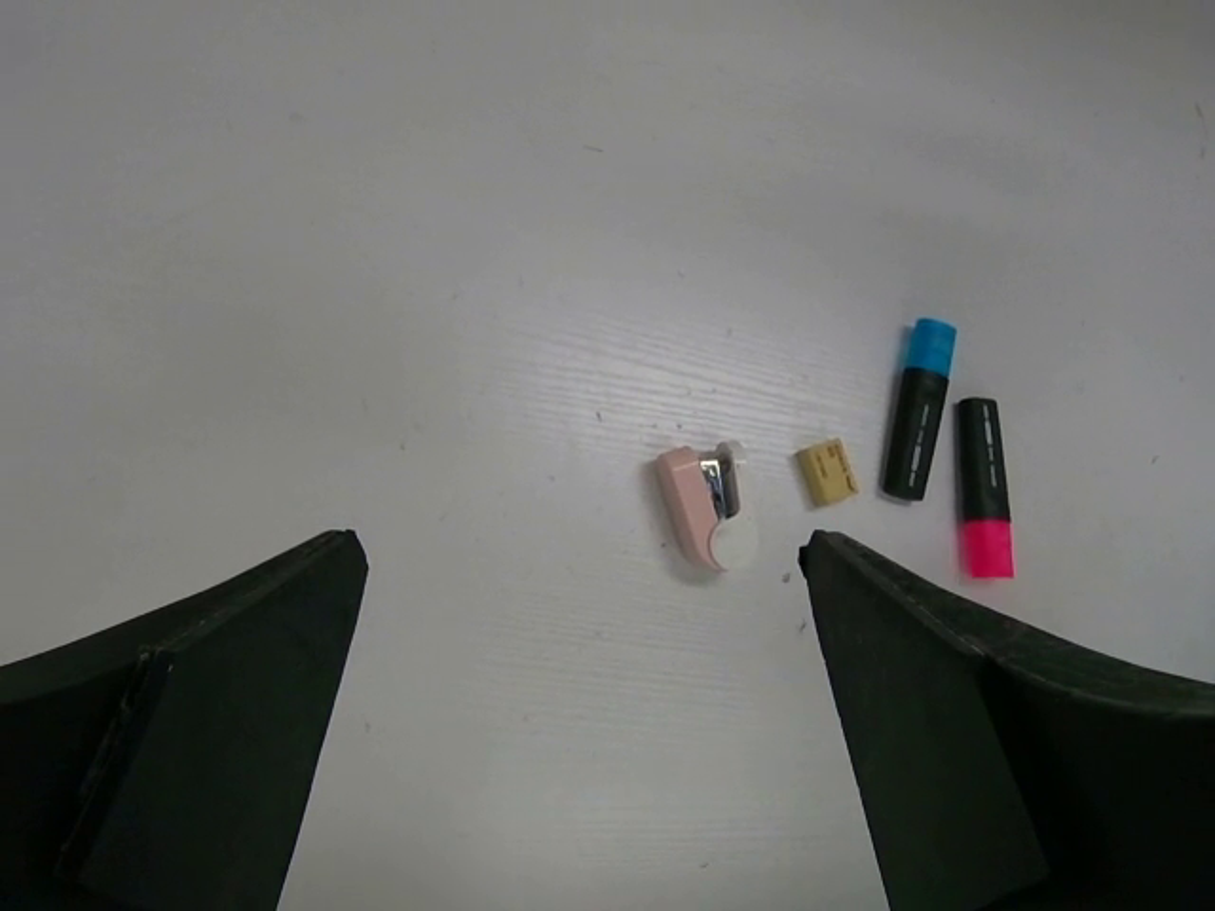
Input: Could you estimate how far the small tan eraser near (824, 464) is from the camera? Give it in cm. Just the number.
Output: 39.5
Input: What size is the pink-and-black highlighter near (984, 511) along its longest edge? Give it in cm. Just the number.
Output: 10.2
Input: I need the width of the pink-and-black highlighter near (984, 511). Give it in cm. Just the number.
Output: 2.6
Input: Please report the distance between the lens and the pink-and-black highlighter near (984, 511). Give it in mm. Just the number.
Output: 417
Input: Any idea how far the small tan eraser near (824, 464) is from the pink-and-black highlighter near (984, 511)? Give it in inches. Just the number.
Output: 4.0
